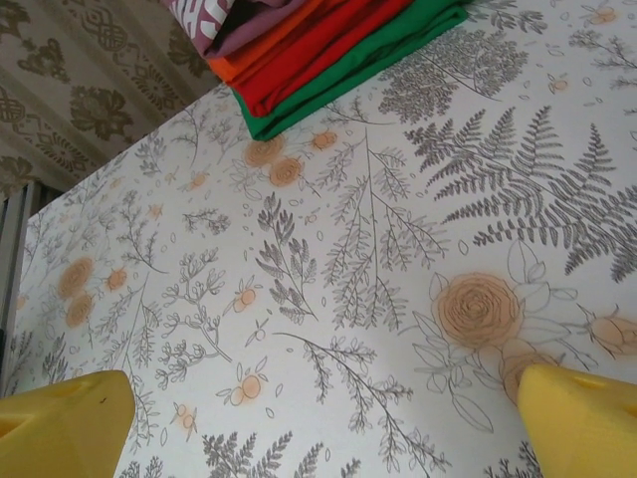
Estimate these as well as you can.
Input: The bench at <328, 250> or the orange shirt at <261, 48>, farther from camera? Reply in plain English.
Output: The more distant is the orange shirt.
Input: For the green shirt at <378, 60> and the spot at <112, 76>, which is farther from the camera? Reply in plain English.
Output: The spot at <112, 76> is the farther one.
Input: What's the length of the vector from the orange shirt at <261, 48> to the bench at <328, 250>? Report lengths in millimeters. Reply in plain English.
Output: Around 162 mm, point to point.
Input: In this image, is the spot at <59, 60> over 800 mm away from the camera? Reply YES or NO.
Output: NO.
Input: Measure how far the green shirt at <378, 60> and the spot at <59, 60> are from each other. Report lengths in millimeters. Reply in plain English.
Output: I'd say 344 mm.
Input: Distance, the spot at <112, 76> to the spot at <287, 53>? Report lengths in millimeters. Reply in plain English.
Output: About 261 mm.
